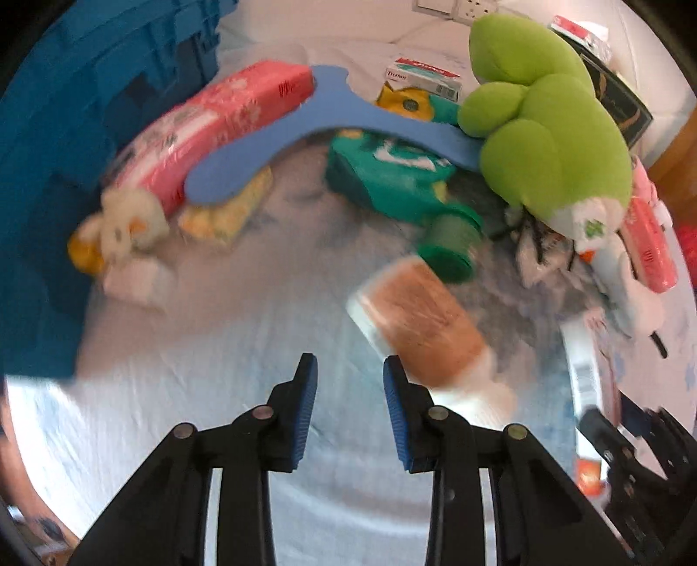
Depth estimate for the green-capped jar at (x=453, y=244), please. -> The depth is 13.0 centimetres.
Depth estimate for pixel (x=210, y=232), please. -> The depth is 15.7 centimetres.
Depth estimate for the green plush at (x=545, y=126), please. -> The depth is 8.7 centimetres.
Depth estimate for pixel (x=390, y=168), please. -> The depth is 14.9 centimetres.
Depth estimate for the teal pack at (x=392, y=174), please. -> The depth is 14.7 centimetres.
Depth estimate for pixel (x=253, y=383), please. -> The depth is 13.5 centimetres.
